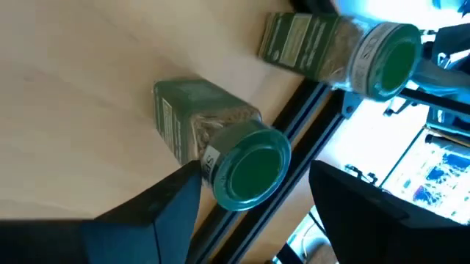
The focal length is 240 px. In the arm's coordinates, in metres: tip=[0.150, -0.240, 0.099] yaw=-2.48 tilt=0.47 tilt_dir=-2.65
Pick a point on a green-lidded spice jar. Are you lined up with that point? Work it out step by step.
Green-lidded spice jar: at (213, 130)
Going straight down, the gripper lands at: (254, 170)
Gap right in the image: about -0.012 m
Gap up in the image: about 0.014 m
Image right, in the arm's axes = (cos(yaw), sin(yaw)) = (cos(-2.48), sin(-2.48)) = (-0.789, -0.614)
Image up, in the arm's axes = (-sin(yaw), cos(yaw)) = (0.614, -0.789)
Move = gap right * image right + gap up * image up = -0.012 * (-0.789, -0.614) + 0.014 * (0.614, -0.789) = (0.018, -0.004) m
New position = tip + move = (0.150, -0.240) + (0.018, -0.004) = (0.168, -0.244) m
Length of the move = sqrt(0.018^2 + (-0.004)^2) = 0.018 m
Lined up (within 0.02 m)? 0.018 < 0.02, so yes
